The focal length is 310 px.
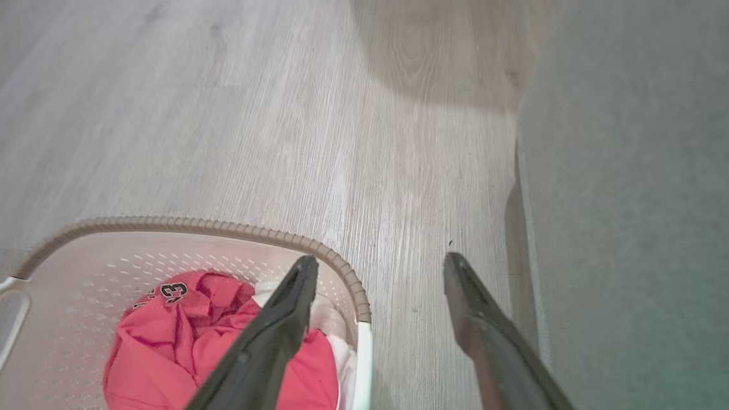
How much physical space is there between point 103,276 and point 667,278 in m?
0.392

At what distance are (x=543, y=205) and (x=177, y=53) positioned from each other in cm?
66.9

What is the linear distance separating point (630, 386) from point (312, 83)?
51.8 centimetres

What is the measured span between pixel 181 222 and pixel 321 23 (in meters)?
0.493

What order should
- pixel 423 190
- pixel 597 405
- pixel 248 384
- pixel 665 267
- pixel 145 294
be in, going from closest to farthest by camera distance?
pixel 248 384 < pixel 665 267 < pixel 597 405 < pixel 145 294 < pixel 423 190

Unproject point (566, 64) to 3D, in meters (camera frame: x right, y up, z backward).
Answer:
(0.145, 0.101, -0.217)

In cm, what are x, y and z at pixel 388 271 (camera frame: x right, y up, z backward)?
(2.8, -7.8, -36.0)

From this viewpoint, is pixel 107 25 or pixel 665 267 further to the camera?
pixel 107 25

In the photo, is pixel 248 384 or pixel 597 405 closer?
pixel 248 384

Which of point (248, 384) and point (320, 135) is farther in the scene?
point (320, 135)

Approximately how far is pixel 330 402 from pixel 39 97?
0.766 m

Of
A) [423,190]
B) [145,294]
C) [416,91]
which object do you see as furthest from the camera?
[416,91]

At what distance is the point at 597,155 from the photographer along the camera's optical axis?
0.176m

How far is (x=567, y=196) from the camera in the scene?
8.13 inches

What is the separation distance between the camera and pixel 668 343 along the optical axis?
0.119 meters

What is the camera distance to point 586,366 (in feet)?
0.559

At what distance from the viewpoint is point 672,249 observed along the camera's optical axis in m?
0.122

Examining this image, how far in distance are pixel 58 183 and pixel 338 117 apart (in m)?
0.442

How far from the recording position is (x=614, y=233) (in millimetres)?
158

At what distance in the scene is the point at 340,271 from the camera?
0.217 meters

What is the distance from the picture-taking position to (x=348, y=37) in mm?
561

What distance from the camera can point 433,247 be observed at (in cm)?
36.8

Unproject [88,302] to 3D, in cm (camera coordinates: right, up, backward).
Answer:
(-24.9, -8.8, -28.0)
